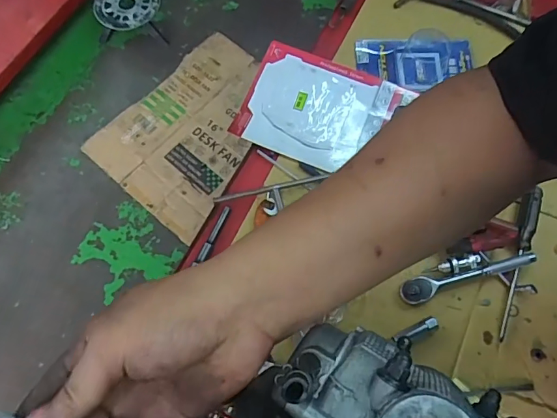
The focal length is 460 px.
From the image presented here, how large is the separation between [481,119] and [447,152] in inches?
1.34

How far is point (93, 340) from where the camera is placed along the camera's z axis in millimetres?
236

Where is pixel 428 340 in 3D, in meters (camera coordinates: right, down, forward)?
(0.208, 0.181, 0.634)

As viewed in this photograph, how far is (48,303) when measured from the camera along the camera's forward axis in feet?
4.506

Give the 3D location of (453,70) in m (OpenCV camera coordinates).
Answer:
(0.311, -0.246, 0.793)

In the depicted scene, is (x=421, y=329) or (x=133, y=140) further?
(x=133, y=140)

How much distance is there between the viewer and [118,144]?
4.983ft

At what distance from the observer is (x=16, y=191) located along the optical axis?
147.7 centimetres

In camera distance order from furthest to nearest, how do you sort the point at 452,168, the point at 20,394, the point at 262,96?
the point at 20,394
the point at 262,96
the point at 452,168

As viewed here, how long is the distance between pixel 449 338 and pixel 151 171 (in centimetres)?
109.3

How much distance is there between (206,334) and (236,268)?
0.038 metres

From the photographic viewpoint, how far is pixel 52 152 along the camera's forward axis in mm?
1519

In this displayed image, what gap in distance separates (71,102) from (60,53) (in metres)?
0.193

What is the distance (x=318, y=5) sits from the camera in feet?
5.520

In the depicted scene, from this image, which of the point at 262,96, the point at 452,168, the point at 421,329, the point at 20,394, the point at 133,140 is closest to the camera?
the point at 452,168

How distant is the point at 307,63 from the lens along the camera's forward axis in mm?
777

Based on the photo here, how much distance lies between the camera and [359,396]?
0.808ft

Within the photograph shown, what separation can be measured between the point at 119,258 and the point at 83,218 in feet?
0.591

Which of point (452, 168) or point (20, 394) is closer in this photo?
point (452, 168)

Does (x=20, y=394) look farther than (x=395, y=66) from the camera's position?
Yes

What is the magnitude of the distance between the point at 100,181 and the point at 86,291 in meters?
0.342

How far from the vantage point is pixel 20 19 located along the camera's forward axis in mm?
1564

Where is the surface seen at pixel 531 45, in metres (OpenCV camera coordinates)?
(0.175, -0.113, 0.306)
